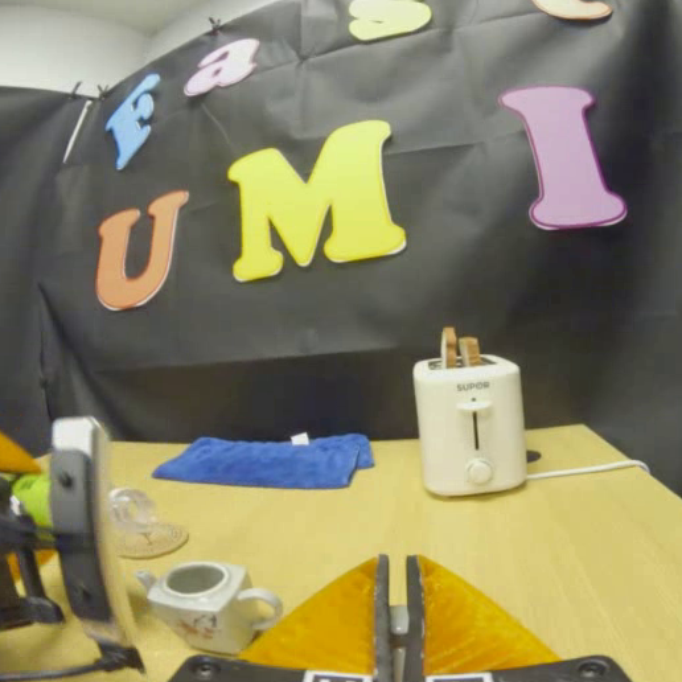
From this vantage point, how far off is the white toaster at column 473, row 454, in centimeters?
Around 48.1 cm.

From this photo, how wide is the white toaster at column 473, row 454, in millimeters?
Around 118 mm.

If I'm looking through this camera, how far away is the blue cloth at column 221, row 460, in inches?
Around 26.4 in.

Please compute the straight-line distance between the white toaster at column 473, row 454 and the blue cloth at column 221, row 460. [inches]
Around 16.6 in.

